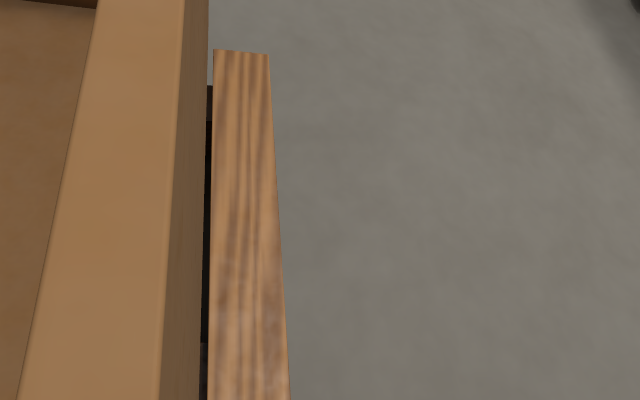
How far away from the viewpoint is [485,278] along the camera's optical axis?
3.328 ft

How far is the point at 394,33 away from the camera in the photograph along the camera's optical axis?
137.2 cm

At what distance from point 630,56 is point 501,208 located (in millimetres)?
1070

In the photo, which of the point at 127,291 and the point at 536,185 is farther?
the point at 536,185

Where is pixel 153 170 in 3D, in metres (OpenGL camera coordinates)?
(-0.049, 0.009, -0.124)

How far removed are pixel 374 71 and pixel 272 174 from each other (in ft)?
2.093

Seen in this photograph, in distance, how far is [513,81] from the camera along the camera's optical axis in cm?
139.9

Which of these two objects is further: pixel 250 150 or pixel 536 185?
pixel 536 185

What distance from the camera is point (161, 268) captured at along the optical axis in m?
0.111

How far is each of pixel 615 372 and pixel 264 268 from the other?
2.881ft

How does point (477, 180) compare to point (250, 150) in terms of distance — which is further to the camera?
point (477, 180)

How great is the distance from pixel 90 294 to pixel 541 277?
1.144m

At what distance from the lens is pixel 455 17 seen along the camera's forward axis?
58.83 inches

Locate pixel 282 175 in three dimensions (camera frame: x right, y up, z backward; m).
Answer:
(-0.091, 0.060, -1.017)

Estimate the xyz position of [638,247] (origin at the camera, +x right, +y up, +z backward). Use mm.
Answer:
(897, -134, -1179)

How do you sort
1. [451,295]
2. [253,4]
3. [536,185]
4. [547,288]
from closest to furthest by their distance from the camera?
[451,295]
[547,288]
[536,185]
[253,4]

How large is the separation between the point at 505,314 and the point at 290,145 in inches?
25.89

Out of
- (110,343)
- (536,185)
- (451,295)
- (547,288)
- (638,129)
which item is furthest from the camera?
(638,129)

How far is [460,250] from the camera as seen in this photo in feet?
3.397

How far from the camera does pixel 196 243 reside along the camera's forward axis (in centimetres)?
34.3

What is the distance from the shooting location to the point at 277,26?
49.56 inches

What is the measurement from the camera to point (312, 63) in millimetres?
1220
